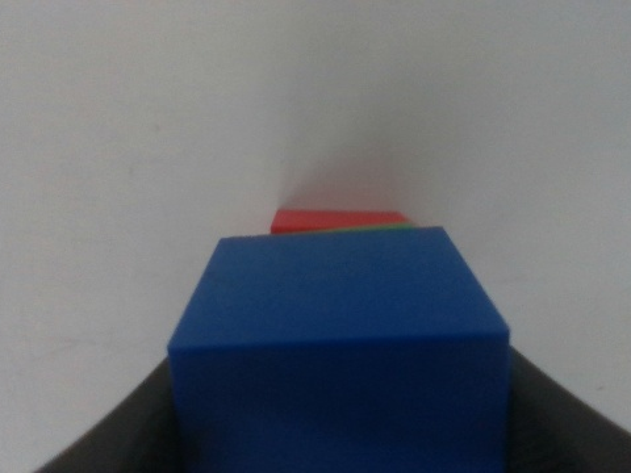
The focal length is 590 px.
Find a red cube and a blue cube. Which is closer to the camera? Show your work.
Red cube: at (338, 220), depth ≈ 24.4 cm
Blue cube: at (341, 343), depth ≈ 9.9 cm
Comparison: 9.9 < 24.4
Answer: blue cube
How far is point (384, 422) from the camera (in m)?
0.101
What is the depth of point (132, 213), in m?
0.241
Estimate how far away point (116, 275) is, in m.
0.244
